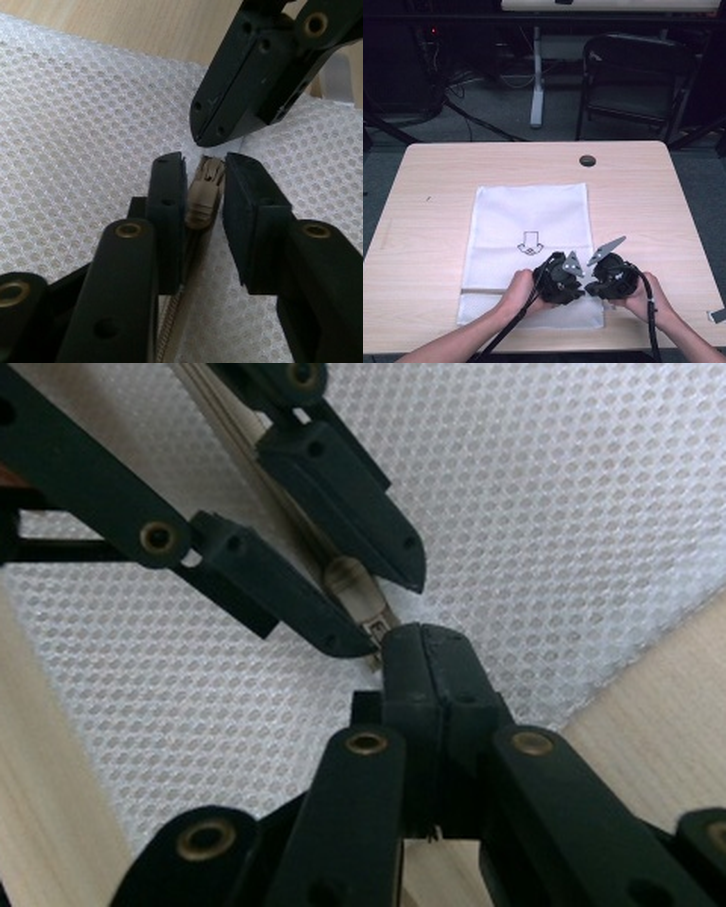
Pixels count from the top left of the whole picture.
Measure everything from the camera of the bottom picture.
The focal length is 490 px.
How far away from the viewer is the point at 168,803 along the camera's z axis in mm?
122

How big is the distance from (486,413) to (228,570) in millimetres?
84

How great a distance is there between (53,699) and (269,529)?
0.074 metres

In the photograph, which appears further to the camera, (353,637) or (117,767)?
(117,767)

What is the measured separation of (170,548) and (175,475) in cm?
7.2

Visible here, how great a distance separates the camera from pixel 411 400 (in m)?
0.130

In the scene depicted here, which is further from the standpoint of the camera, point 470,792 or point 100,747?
point 100,747

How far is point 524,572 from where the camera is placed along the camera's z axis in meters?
0.117

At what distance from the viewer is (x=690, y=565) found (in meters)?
0.109

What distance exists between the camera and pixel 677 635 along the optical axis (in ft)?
0.358

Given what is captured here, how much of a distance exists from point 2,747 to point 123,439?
9.1cm

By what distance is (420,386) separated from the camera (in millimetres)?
130

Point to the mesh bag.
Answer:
(600, 509)

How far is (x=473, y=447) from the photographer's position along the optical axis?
12.5cm

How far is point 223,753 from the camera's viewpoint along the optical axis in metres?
0.123

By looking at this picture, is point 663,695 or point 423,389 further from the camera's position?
point 423,389

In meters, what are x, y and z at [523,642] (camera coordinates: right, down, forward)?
(0.037, 0.002, 0.114)

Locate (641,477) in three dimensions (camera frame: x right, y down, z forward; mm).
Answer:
(67, -38, 116)
